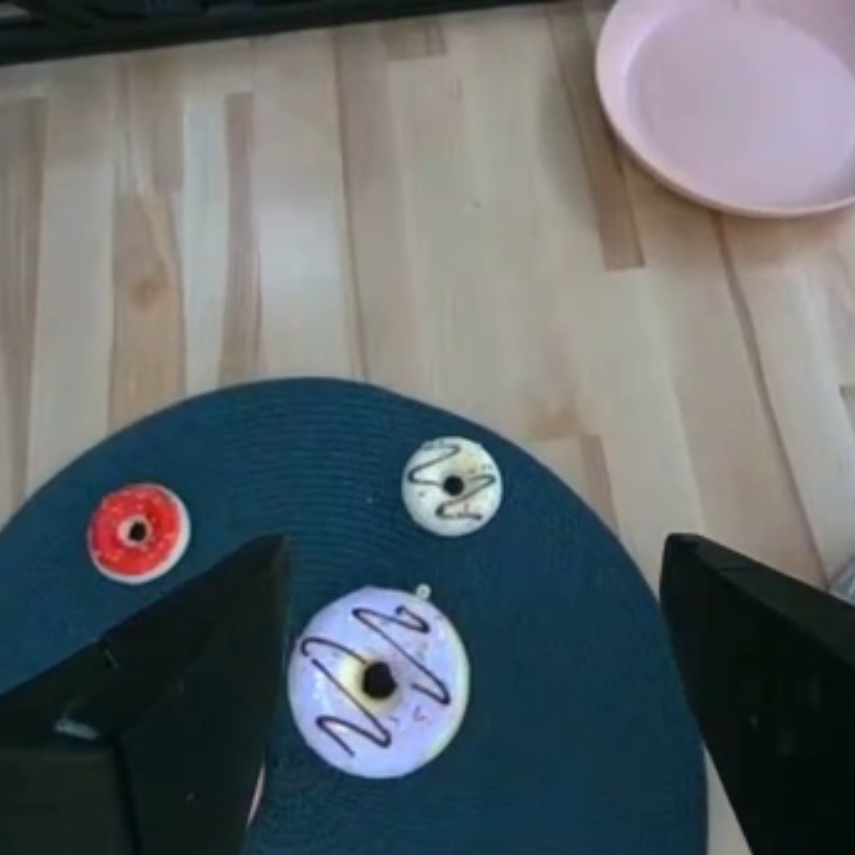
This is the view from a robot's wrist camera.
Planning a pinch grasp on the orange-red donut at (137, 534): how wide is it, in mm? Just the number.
50
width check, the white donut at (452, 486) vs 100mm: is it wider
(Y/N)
N
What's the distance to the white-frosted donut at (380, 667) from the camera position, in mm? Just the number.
374
